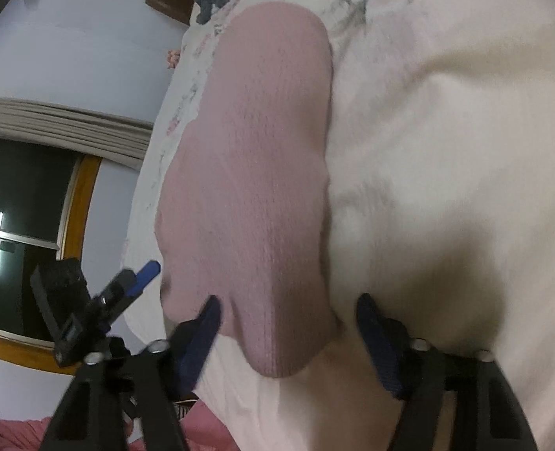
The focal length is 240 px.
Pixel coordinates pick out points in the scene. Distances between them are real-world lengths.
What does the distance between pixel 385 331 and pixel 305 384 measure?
3.03 inches

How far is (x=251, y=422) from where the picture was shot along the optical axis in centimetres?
17.2

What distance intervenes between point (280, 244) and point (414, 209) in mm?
61

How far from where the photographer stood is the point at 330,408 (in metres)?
0.105

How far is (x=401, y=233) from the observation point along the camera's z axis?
0.092 meters

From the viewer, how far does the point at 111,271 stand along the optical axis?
1.289 metres

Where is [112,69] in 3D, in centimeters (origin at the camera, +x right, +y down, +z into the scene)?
(-129.8, -122.5, 124.4)

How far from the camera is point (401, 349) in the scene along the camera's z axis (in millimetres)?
65

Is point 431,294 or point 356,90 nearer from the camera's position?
point 431,294

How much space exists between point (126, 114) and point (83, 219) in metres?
0.775

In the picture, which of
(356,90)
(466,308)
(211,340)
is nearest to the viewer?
(466,308)

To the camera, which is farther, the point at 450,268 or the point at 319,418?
the point at 319,418

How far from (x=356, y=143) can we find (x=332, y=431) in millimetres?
162

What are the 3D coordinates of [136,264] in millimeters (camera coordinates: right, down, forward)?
(-444, 119, 656)

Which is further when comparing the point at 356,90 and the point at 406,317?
the point at 356,90

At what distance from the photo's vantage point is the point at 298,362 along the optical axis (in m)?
0.103

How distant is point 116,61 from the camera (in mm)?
1261

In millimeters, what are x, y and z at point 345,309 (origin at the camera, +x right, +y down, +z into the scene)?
(33, 41, 110)

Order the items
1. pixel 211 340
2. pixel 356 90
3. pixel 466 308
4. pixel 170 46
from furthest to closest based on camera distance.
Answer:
1. pixel 170 46
2. pixel 356 90
3. pixel 211 340
4. pixel 466 308

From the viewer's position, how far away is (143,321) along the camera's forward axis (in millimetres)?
526

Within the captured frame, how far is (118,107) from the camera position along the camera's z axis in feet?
4.216

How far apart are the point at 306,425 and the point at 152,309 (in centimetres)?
46.6

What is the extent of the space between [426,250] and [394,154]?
0.046m
